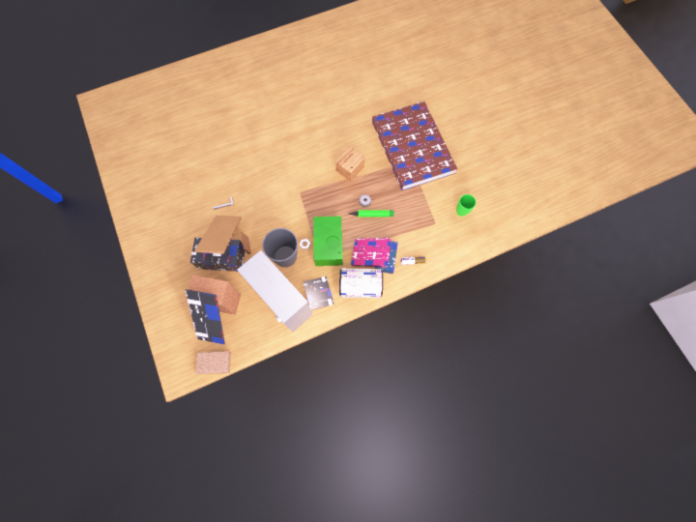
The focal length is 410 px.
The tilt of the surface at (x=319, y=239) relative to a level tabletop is 0°.
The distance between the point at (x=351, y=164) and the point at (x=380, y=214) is 0.162 meters.
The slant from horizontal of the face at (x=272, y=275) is 0°.
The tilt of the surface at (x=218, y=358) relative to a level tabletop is 0°.
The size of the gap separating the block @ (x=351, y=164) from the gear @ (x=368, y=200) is 0.061 meters.
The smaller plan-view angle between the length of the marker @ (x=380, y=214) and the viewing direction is 89°.
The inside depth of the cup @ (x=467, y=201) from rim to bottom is 0.059 meters.
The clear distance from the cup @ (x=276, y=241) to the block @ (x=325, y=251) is 0.042 meters.
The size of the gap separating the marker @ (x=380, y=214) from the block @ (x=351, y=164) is 0.099 meters.
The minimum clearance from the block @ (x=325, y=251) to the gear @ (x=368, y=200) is 0.078 meters.
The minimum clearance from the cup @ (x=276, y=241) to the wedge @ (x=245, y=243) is 0.062 meters.
